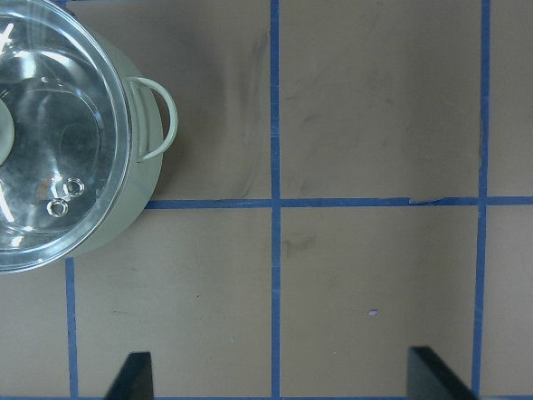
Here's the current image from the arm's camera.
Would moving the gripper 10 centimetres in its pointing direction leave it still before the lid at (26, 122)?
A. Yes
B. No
A.
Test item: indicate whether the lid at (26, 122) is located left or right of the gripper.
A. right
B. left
B.
